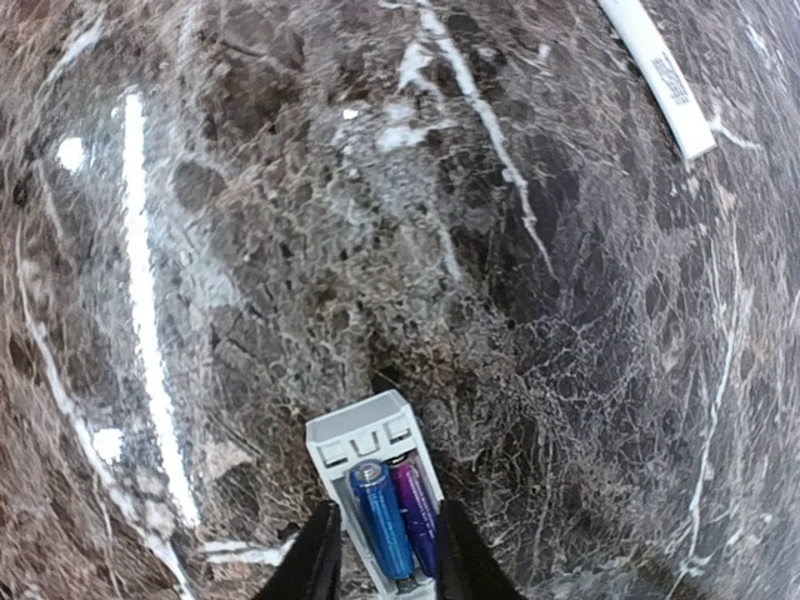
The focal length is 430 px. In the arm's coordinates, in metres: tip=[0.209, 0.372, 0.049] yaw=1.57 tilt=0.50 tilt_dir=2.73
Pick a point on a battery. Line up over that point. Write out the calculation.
Battery: pixel (370, 481)
Going straight down, the gripper lands at: (382, 502)
Error right in the image: about -0.003 m
Error up in the image: about 0.006 m
Image right, in the arm's axes = (cos(yaw), sin(yaw)) = (cos(1.57), sin(1.57)) = (0.001, 1.000)
Image up, in the arm's axes = (-sin(yaw), cos(yaw)) = (-1.000, 0.001)
Move = error right * image right + error up * image up = -0.003 * (0.001, 1.000) + 0.006 * (-1.000, 0.001) = (-0.006, -0.003) m
Goal = tip + move = (0.209, 0.372) + (-0.006, -0.003) = (0.203, 0.369) m
Distance to move = sqrt((-0.006)^2 + (-0.003)^2) = 0.007 m
Already lined up (within 0.02 m)? 0.007 < 0.02, so yes
